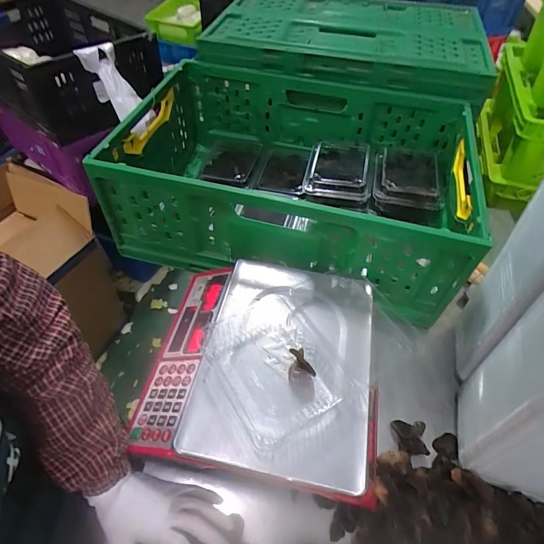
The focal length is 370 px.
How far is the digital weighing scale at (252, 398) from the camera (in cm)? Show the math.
Edges: (132, 417), (377, 417)
True size: about 34.5 cm
Size in pixels = 377 - 132 = 245 px
Depth = focal length * true size / size in pixels = 370 * 34.5 / 245 = 52.1 cm
